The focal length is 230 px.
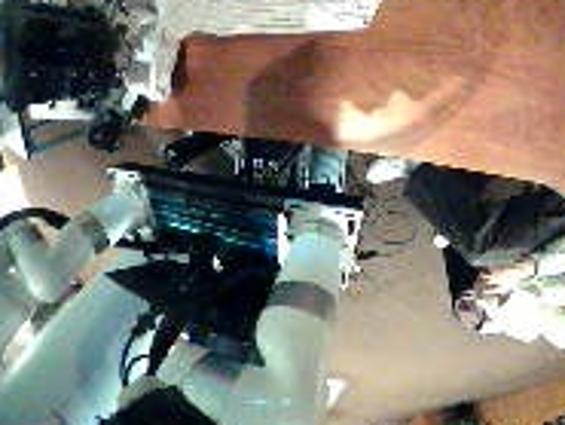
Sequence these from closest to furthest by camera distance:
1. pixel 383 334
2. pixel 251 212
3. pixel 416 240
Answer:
pixel 251 212, pixel 416 240, pixel 383 334

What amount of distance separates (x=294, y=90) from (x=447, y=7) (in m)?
0.194

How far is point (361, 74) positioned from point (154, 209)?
525 mm

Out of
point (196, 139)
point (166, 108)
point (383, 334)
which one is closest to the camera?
point (166, 108)

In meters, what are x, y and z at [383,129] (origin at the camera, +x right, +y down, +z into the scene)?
(0.113, -0.090, 0.231)

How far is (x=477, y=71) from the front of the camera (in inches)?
6.27

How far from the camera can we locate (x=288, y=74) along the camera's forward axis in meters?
0.230

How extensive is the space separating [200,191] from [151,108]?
18.4cm

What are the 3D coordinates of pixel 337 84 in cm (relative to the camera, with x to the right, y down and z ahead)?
(5.8, -13.8, 22.0)

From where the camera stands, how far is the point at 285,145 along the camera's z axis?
47.9 centimetres

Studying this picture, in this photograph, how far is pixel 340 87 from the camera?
0.220m

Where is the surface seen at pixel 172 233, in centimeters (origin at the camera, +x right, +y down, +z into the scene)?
(-26.9, 5.9, 54.8)

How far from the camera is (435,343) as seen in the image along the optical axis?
1.633 metres

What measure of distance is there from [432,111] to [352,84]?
3.70 inches

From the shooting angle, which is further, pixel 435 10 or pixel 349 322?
pixel 349 322

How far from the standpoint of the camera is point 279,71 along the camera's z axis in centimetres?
23.1

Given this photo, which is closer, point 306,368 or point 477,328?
point 306,368

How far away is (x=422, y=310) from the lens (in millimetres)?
1437

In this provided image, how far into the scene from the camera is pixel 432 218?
635mm

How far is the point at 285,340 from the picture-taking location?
236 millimetres

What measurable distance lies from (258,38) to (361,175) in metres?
0.928

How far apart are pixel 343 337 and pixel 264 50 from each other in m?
2.169

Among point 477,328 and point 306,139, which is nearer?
point 306,139
